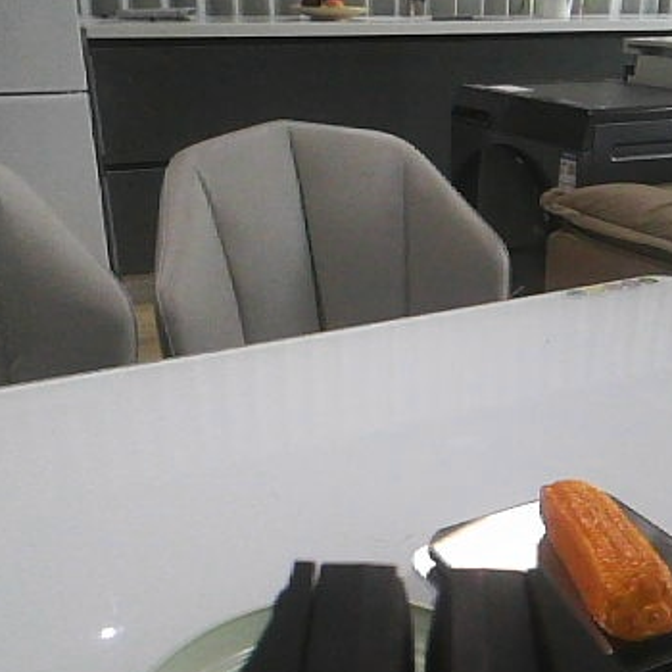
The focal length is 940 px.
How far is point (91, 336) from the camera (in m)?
1.062
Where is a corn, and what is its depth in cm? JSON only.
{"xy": [623, 580], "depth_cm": 46.2}
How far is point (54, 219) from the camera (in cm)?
107.8
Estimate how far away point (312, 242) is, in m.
1.282
